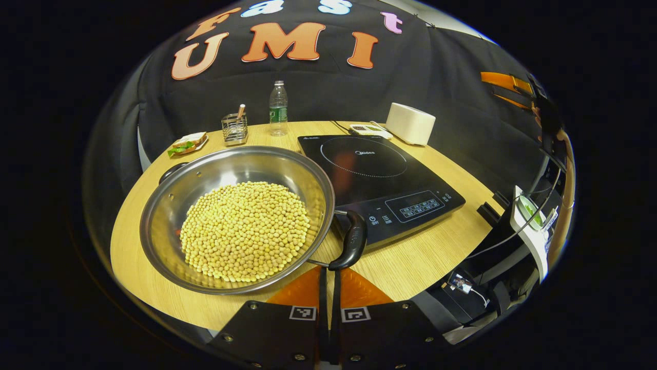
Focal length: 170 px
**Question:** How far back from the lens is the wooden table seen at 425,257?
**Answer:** 8 inches

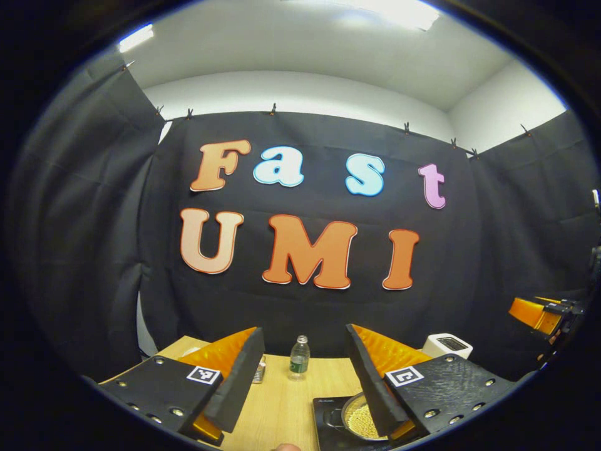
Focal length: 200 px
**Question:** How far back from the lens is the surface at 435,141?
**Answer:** 33 inches

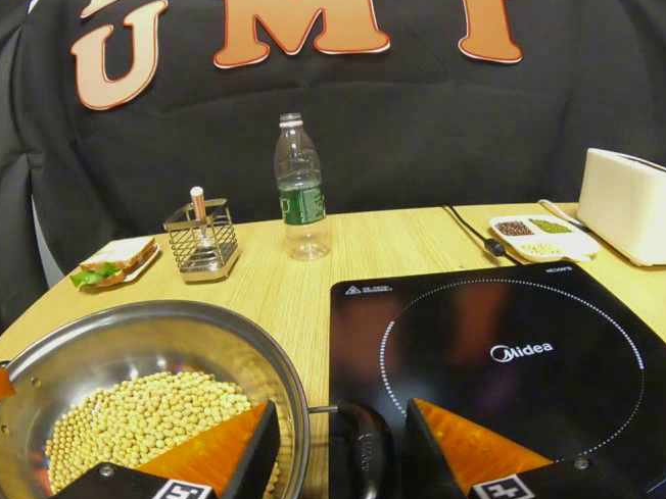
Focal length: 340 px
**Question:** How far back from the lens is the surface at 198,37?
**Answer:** 20 inches

